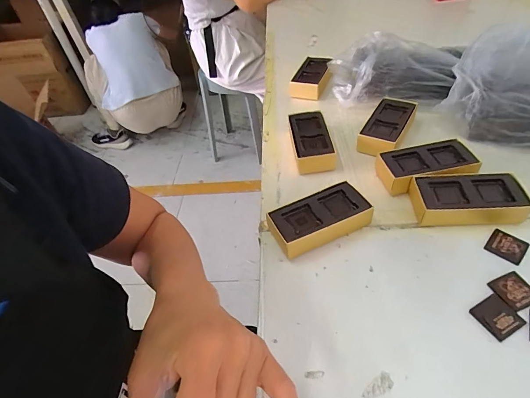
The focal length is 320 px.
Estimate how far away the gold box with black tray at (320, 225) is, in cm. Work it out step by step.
Edges: (275, 238), (365, 198)
True size ≈ 11.8 cm
Size in the image = √((365 - 275)² + (238 - 198)²) = 98 px
Distance from the camera = focal length · true size / size in the image = 320 · 11.8 / 98 = 38.5 cm
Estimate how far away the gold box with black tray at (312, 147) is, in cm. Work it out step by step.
Edges: (307, 111), (318, 173)
True size ≈ 9.4 cm
Size in the image = √((318 - 307)² + (173 - 111)²) = 63 px
Distance from the camera = focal length · true size / size in the image = 320 · 9.4 / 63 = 47.7 cm
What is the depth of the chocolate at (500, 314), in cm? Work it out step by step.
Edges: (481, 301), (514, 332)
True size ≈ 4.3 cm
Size in the image = √((514 - 481)² + (332 - 301)²) = 45 px
Distance from the camera = focal length · true size / size in the image = 320 · 4.3 / 45 = 30.6 cm
